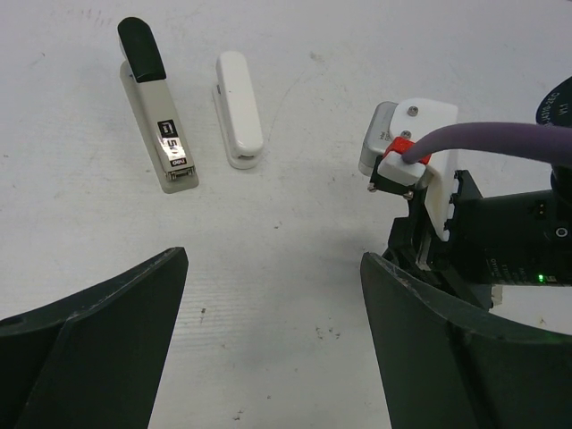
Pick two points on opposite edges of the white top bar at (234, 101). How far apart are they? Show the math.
Actual size ≈ 11.1 cm
Opposite edges: (224, 51), (248, 168)
Size in pixels = √((248 − 224)² + (168 − 51)²) = 119 px
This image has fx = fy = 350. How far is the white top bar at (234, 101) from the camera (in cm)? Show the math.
Distance = focal length × actual size ÷ size in pixels = 350 × 11.1 ÷ 119 = 32.6 cm
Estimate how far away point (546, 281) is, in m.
0.191
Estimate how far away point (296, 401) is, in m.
0.268
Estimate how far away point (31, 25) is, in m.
0.341
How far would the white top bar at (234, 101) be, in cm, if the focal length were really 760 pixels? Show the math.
Distance = focal length × actual size ÷ size in pixels = 760 × 11.1 ÷ 119 = 70.9 cm
